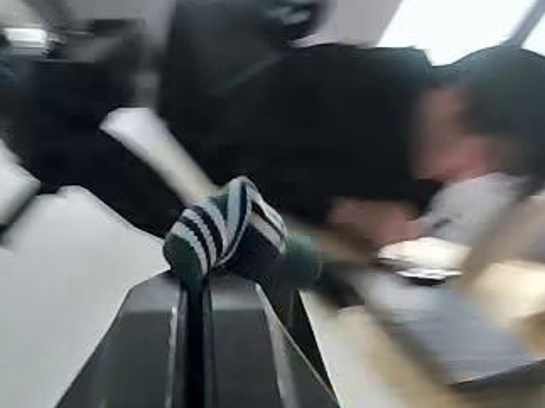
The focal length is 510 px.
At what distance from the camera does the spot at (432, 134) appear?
Depth: 1.003 meters.
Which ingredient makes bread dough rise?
Yeast
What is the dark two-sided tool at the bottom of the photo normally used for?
Gripping and picking up things
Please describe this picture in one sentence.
A dark gripper holds a striped green, white and black piece of fabric, with a blurry person in dark clothes and a pale surface behind it.
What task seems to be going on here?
The gripper seems to be picking up or moving a piece of striped fabric.
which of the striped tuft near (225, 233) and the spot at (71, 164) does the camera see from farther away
The farther one is the spot at (71, 164).
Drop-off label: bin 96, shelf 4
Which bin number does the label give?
The label gives bin 96.
